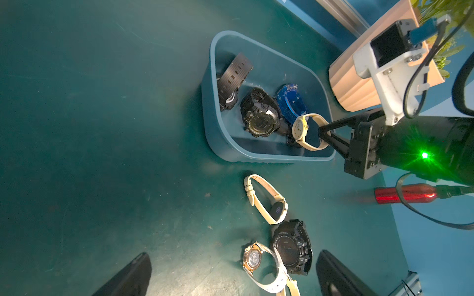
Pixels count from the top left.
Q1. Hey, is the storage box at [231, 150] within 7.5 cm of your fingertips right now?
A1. nope

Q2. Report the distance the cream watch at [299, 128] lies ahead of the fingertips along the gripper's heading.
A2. approx. 18.8 cm

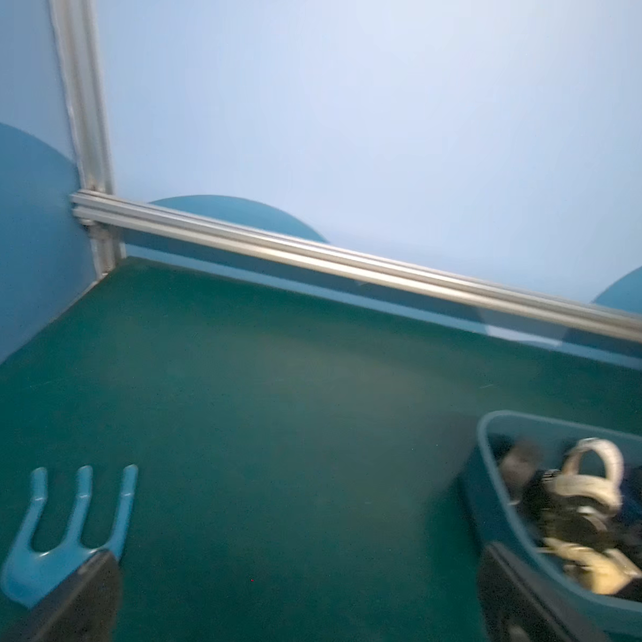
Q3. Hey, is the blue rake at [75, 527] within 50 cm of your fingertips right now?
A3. yep

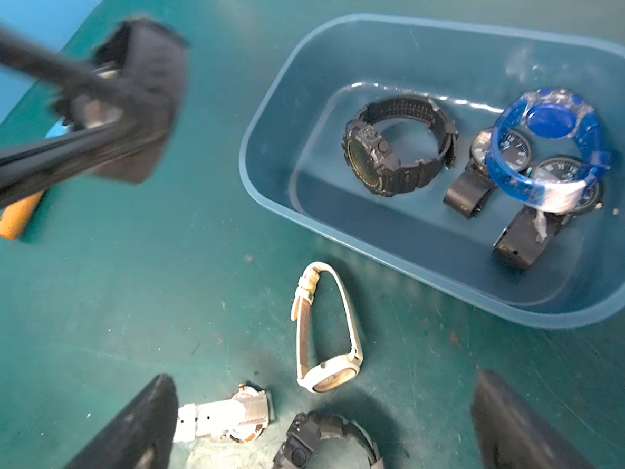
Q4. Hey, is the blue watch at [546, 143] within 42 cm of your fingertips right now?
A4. yep

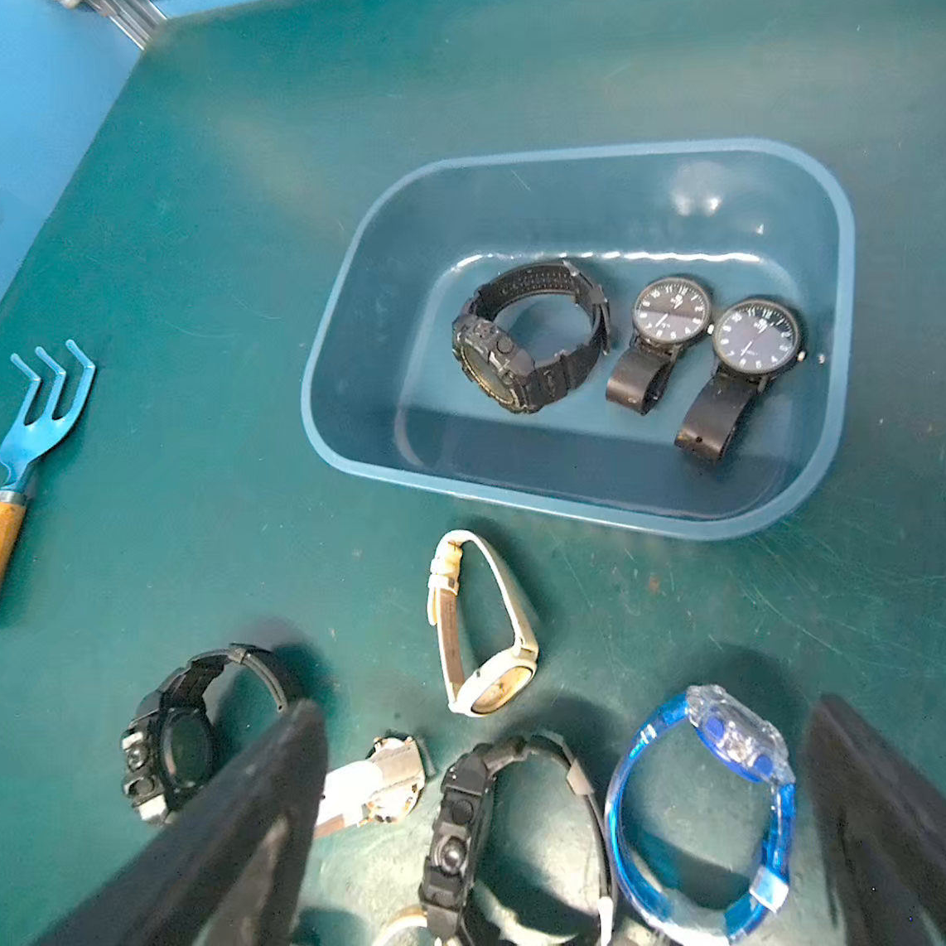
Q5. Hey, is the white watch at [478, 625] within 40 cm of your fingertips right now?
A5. yep

